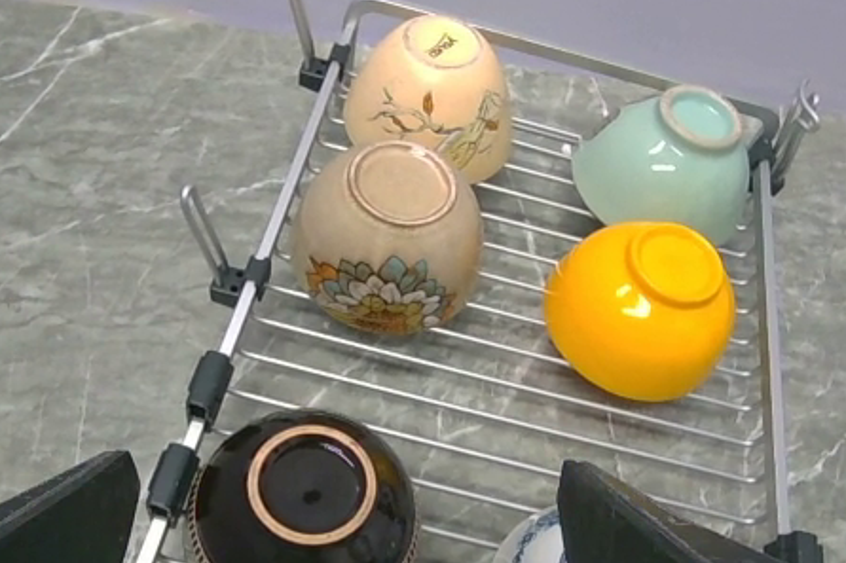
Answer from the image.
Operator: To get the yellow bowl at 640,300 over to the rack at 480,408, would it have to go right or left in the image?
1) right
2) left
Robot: 2
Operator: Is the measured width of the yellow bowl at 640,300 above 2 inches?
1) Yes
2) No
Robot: 1
